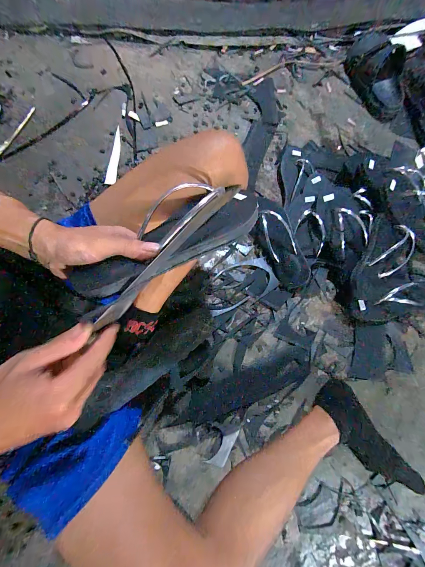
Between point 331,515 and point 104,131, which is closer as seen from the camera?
point 331,515

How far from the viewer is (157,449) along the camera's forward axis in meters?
0.48

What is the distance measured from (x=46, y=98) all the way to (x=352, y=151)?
0.86 meters

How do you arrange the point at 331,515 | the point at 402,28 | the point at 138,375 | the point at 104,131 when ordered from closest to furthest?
1. the point at 138,375
2. the point at 331,515
3. the point at 104,131
4. the point at 402,28

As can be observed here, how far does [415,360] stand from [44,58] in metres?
1.21

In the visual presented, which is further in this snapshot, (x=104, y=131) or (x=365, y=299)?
(x=104, y=131)

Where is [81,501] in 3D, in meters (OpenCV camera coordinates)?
(-0.157, 0.262, 0.294)

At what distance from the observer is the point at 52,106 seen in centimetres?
66.2

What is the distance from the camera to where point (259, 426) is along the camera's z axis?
0.51 metres

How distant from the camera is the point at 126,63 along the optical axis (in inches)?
27.87

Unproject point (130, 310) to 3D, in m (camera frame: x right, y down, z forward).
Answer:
(-0.142, 0.047, 0.427)

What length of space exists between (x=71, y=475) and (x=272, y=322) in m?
0.44

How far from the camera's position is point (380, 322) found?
0.56m

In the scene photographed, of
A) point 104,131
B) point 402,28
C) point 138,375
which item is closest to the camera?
point 138,375

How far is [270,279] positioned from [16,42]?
3.015 ft

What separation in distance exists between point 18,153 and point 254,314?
0.70m

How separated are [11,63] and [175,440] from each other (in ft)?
3.39

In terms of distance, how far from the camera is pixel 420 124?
2.224ft

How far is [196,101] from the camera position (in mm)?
701

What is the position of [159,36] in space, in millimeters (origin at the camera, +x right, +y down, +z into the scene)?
(-152, -704, 700)

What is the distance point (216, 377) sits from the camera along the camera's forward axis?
1.724 feet

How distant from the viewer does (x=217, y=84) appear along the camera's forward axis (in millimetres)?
718

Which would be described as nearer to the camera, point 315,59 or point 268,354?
point 268,354
